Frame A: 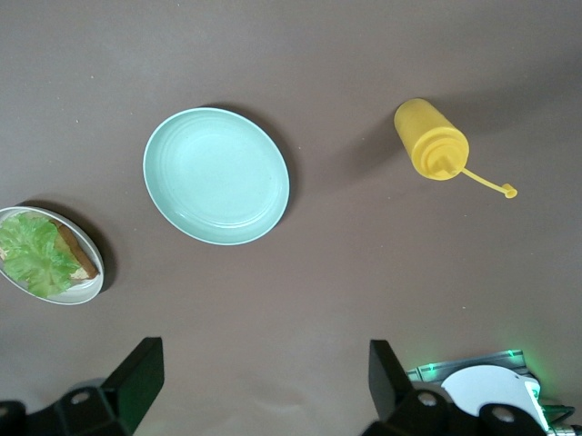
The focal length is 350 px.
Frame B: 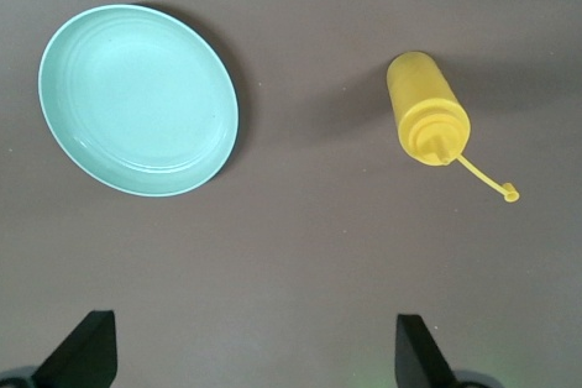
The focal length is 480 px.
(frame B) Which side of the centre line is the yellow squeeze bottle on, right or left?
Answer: right
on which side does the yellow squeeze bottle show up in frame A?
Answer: right
